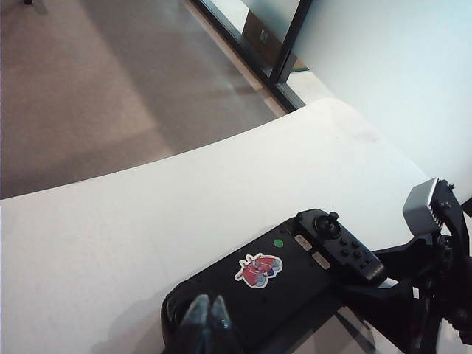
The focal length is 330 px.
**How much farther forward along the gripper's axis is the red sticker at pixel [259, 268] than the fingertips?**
Along where the gripper points, the separation between its tips and the red sticker at pixel [259, 268] is 17.5 cm.

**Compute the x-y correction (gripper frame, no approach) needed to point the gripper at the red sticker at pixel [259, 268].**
To center the red sticker at pixel [259, 268] on the tool axis, the gripper moves 2.5 cm to the right and 15.3 cm down.

